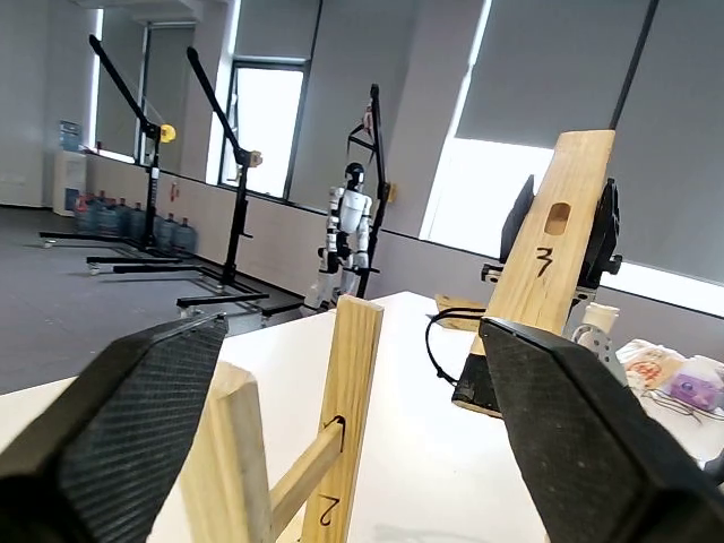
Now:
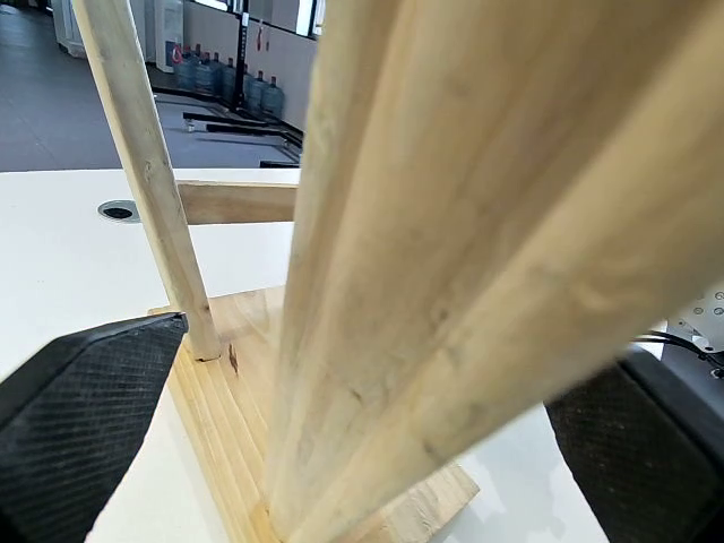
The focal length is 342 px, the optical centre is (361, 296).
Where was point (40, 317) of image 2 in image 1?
out of view
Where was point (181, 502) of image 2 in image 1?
out of view
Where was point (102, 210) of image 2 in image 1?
hidden
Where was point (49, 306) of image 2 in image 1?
out of view
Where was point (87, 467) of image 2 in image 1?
on the gripper
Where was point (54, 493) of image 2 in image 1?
on the gripper
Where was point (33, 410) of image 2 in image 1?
on the gripper
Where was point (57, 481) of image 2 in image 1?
on the gripper
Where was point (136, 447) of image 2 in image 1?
on the gripper
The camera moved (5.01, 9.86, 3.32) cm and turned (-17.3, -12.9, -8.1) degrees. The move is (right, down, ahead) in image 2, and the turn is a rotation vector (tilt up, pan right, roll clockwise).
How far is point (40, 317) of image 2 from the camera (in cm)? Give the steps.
Same point in image 1: out of view, so can't triangulate
Estimated depth: about 26.8 cm
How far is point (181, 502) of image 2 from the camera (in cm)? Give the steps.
Same point in image 1: out of view, so can't triangulate
Estimated depth: about 19.3 cm
